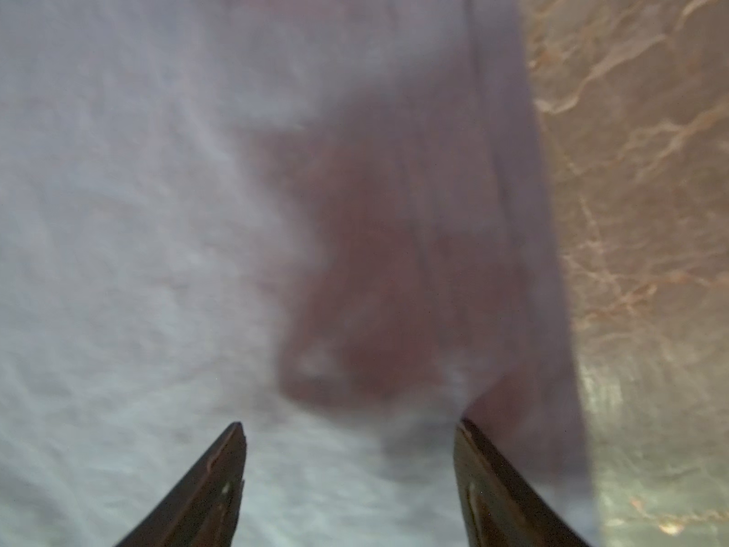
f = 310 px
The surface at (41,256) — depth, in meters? 0.106 meters
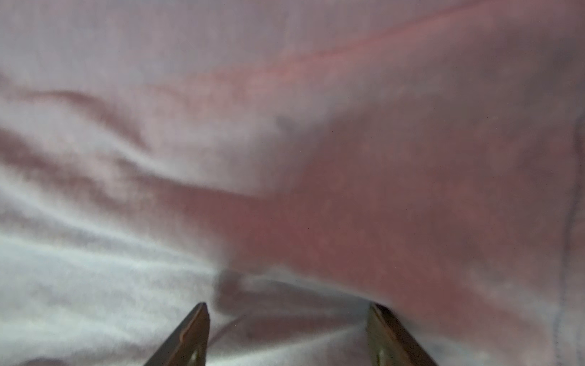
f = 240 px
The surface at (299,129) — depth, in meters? 0.087 meters
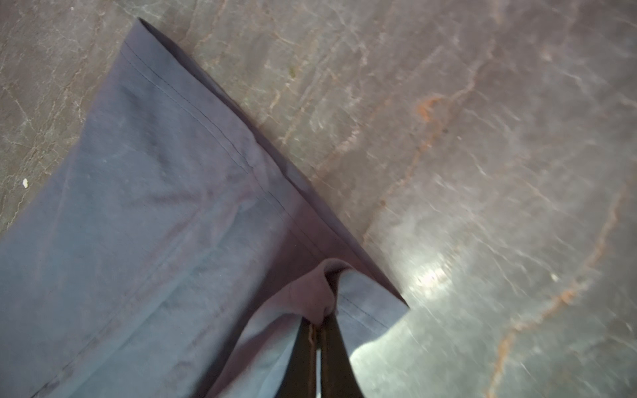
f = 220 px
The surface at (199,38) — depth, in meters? 0.178 meters
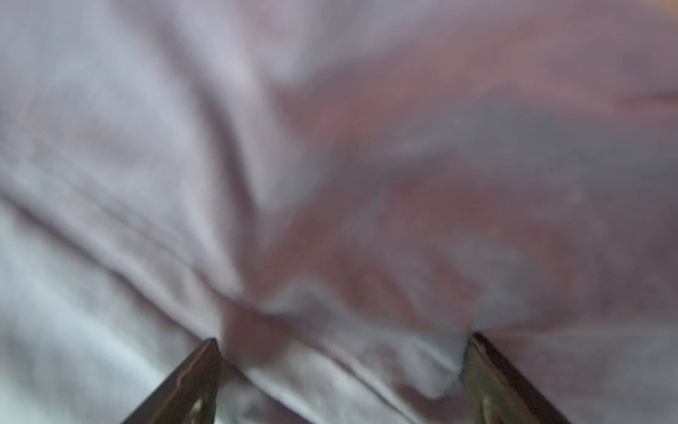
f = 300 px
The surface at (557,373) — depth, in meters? 0.093 meters
